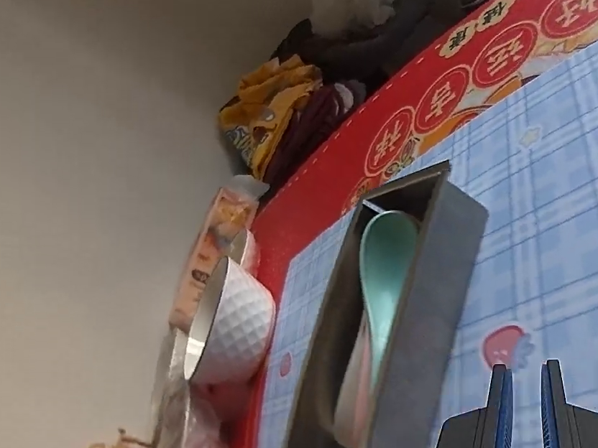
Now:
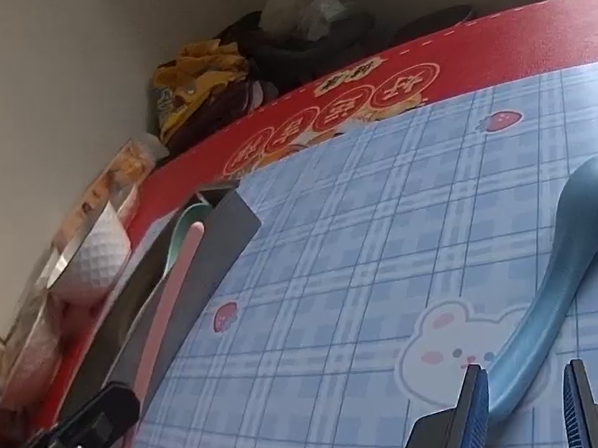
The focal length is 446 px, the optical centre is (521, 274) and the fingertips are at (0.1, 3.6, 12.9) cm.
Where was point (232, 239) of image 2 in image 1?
[459, 241]
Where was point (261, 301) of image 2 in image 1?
[569, 312]
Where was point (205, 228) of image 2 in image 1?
[424, 238]
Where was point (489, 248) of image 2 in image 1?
out of view
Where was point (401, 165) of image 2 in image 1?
out of view
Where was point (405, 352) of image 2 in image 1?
out of view
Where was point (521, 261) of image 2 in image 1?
out of view
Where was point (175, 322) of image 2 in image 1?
[418, 375]
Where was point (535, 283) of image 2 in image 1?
out of view
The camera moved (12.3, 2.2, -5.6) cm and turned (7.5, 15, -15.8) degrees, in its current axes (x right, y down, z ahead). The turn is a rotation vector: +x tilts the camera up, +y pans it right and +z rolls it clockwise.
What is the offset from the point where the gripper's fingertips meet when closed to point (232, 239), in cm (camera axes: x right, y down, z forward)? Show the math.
In image 1: (459, 241)
Lens distortion: too large to triangulate
Depth ≈ 27.6 cm
Right of the camera ≈ -21.2 cm
Down from the camera ≈ -2.6 cm
From the fingertips = (right, down, depth) − fingertips = (-21.2, -2.6, 27.6) − (0.1, 3.6, 12.9) = (-21.3, -6.2, 14.7) cm
Between the fingers? no
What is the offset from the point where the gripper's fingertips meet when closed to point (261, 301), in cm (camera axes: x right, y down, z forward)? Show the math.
In image 1: (569, 312)
Lens distortion: too large to triangulate
Depth ≈ 23.9 cm
Right of the camera ≈ -15.9 cm
Down from the camera ≈ 1.7 cm
From the fingertips = (right, down, depth) − fingertips = (-15.9, 1.7, 23.9) − (0.1, 3.6, 12.9) = (-16.0, -1.9, 11.0) cm
Between the fingers? no
